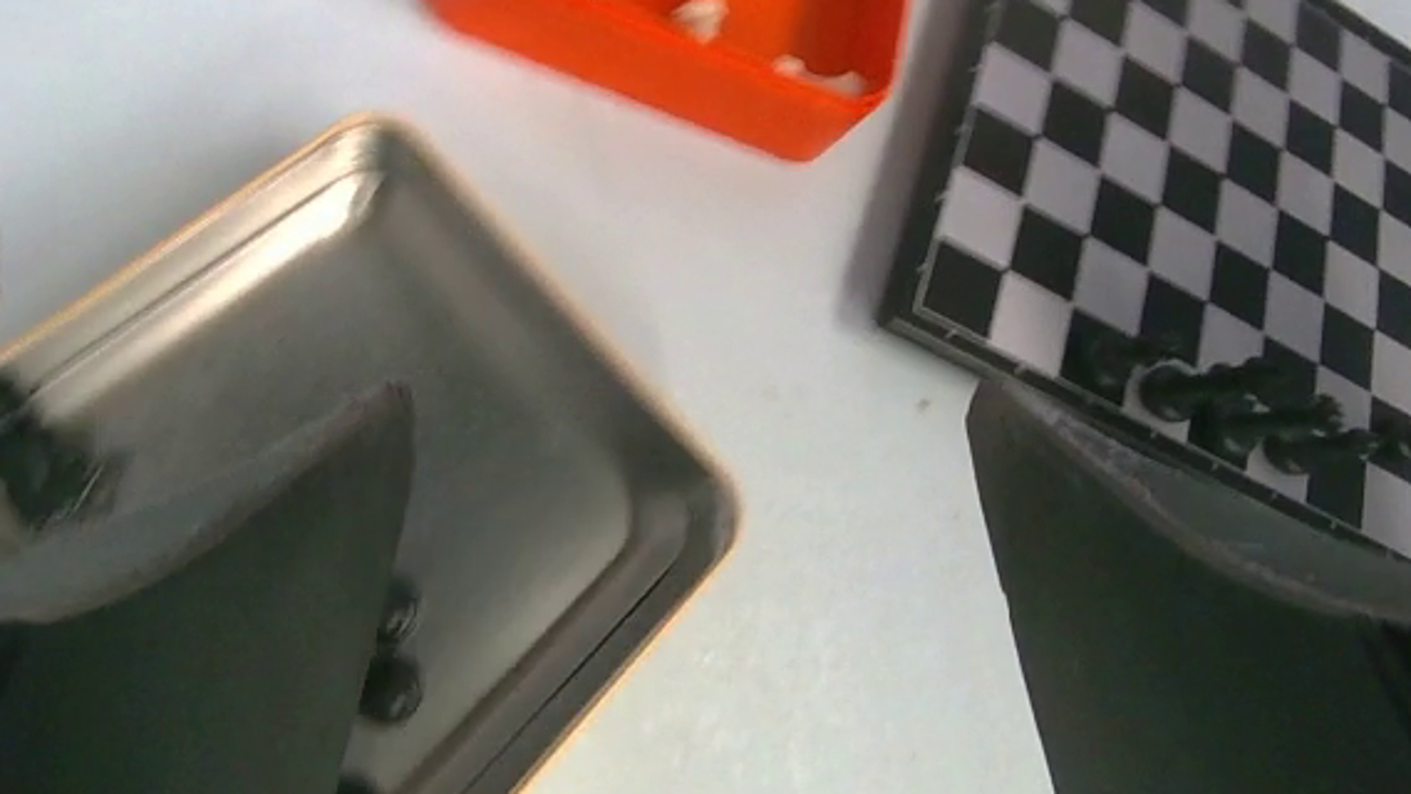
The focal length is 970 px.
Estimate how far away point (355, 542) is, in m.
0.12
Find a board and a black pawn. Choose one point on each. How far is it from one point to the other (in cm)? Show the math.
Board: pixel (1181, 150), depth ≈ 47.1 cm
Black pawn: pixel (1176, 395), depth ≈ 41.0 cm
Offset across the image ≈ 11.6 cm
Depth offset = 47.1 - 41.0 = 6.1 cm
Straight-line distance = √(offset across the image² + depth offset²) = √(11.6² + 6.1²) = 13.1 cm
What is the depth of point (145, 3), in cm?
34.0
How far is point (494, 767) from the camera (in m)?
0.29
